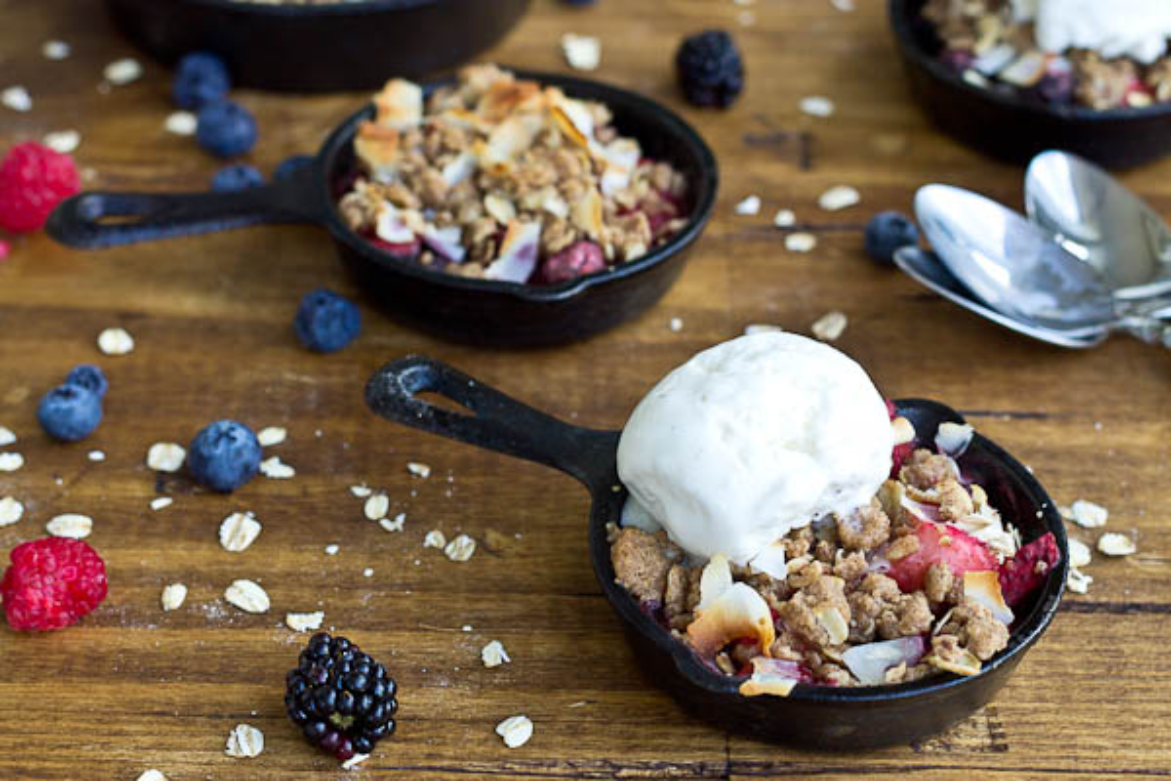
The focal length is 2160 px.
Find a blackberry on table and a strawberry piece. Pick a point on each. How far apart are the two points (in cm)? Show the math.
Blackberry on table: pixel (340, 698), depth ≈ 42.0 cm
Strawberry piece: pixel (943, 553), depth ≈ 42.6 cm
Offset across the image ≈ 12.1 cm
Depth offset = 42.6 − 42.0 = 0.6 cm
Total distance = √(offset across the image² + depth offset²) = √(12.1² + 0.6²) = 12.1 cm
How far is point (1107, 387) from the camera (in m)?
0.516
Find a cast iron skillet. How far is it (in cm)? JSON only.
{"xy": [676, 657], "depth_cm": 40.9}
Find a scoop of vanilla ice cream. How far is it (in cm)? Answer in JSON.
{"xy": [756, 444], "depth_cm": 42.5}
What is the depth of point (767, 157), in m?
0.596
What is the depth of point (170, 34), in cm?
60.9
